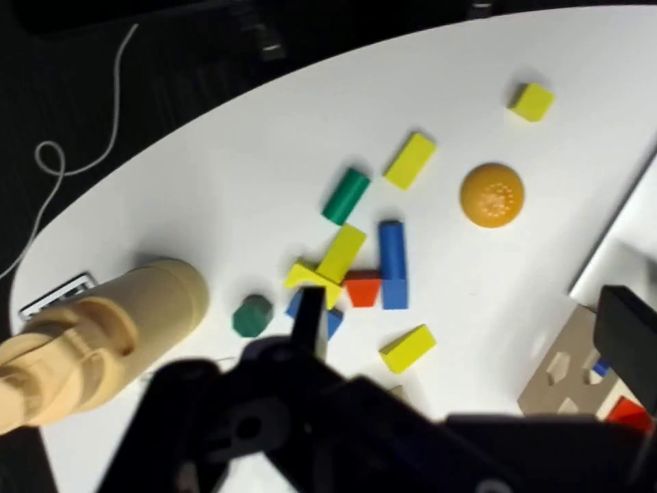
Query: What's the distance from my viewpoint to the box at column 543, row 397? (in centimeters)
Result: 54 centimeters.
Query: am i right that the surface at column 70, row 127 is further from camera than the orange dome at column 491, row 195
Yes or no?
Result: Yes.
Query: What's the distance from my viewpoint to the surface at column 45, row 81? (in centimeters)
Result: 141 centimeters.
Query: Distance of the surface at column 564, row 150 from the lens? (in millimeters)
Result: 532 millimeters.
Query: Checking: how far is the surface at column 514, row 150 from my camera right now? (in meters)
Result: 0.54 meters.
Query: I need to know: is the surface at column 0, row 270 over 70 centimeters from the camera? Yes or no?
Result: Yes.
